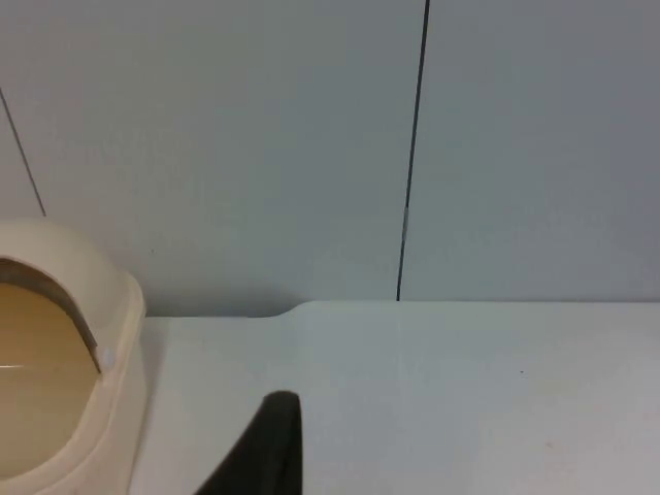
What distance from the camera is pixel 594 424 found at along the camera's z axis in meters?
0.637

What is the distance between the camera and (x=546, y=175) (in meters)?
0.640

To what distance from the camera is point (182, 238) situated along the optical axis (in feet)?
2.302

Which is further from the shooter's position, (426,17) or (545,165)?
(545,165)

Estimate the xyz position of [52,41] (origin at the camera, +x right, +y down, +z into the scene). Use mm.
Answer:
(-237, -192, 544)

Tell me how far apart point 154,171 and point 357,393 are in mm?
311

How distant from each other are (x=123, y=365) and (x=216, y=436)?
0.472ft

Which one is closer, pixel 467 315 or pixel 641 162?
pixel 641 162

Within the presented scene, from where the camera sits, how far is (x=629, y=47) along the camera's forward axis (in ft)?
1.782

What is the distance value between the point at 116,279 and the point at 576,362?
0.492 metres

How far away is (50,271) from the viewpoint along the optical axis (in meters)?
0.456

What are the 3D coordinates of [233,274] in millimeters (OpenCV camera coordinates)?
(-113, 11, 741)

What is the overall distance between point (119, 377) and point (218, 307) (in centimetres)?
27.0

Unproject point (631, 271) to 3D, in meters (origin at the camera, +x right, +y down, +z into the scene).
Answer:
(0.352, 0.007, 0.738)

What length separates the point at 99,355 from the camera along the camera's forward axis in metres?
0.499

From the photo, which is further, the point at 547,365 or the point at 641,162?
the point at 547,365

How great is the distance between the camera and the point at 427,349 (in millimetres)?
715

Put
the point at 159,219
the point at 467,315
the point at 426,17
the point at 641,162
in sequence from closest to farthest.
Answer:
the point at 426,17, the point at 641,162, the point at 159,219, the point at 467,315

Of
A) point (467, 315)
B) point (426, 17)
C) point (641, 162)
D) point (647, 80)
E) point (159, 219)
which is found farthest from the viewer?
point (467, 315)

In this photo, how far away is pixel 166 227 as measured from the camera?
2.267ft

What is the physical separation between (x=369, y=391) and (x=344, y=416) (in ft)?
0.137

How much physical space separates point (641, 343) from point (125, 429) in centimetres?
56.2

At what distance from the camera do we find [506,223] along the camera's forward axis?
68.5 centimetres
